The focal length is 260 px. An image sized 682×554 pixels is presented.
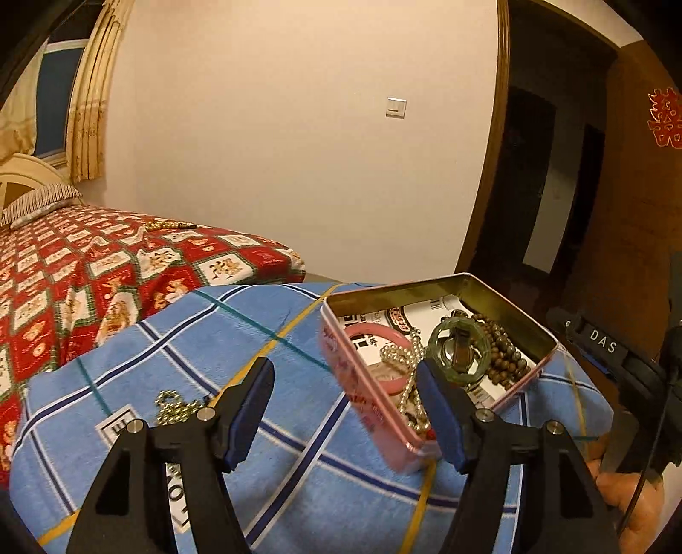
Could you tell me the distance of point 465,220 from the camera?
42.52 inches

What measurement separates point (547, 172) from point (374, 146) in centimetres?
222.5

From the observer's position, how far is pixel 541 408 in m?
0.177

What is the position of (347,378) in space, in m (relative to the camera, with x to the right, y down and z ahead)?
(0.002, 0.060, 0.181)

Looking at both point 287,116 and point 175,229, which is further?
point 287,116

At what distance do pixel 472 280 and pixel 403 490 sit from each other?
245 mm

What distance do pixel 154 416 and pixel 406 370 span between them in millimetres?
202

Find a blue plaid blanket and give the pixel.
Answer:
(179, 341)

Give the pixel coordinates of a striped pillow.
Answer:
(40,202)

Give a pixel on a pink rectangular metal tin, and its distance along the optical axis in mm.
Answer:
[366,396], 158 mm

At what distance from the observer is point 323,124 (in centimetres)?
105.7

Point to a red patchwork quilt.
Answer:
[106, 272]

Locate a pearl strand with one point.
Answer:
[405,362]

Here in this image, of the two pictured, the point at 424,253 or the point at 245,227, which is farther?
the point at 245,227

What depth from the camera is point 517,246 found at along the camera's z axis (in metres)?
2.360

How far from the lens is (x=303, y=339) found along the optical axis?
22.9 centimetres

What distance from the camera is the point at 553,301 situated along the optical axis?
2.045 meters

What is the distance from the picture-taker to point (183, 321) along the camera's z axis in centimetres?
21.0

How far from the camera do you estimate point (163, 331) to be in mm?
194

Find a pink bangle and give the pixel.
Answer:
(376, 330)

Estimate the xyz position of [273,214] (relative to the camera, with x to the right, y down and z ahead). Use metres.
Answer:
(-0.382, -0.432, 1.346)

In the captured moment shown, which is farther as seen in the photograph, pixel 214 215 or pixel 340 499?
pixel 214 215

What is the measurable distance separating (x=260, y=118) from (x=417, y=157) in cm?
83.6
